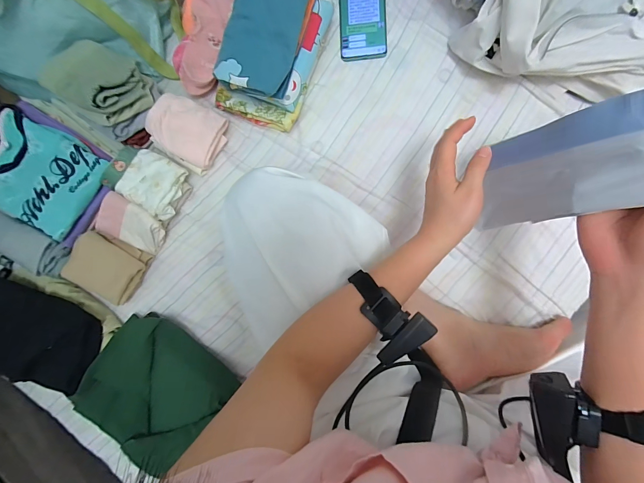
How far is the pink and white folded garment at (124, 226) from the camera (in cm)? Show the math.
Endpoints: (98, 210), (164, 239)
True span ≈ 11.6 cm
Apparent span = sqrt((164 - 98)^2 + (239 - 210)^2) = 72 px
Focal length ≈ 300 px
Distance = focal length * true span / apparent span = 300 * 11.6 / 72 = 48.3 cm
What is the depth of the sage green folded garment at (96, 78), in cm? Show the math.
Endpoints: (59, 54), (144, 110)
True span ≈ 14.9 cm
Apparent span = sqrt((144 - 59)^2 + (110 - 54)^2) = 102 px
Distance = focal length * true span / apparent span = 300 * 14.9 / 102 = 43.8 cm
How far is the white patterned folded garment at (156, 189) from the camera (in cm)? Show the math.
Endpoints: (120, 178), (175, 214)
True span ≈ 10.7 cm
Apparent span = sqrt((175 - 120)^2 + (214 - 178)^2) = 66 px
Distance = focal length * true span / apparent span = 300 * 10.7 / 66 = 48.6 cm
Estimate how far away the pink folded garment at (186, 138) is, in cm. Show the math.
Endpoints: (151, 107), (220, 152)
True span ≈ 12.9 cm
Apparent span = sqrt((220 - 151)^2 + (152 - 107)^2) = 82 px
Distance = focal length * true span / apparent span = 300 * 12.9 / 82 = 47.2 cm
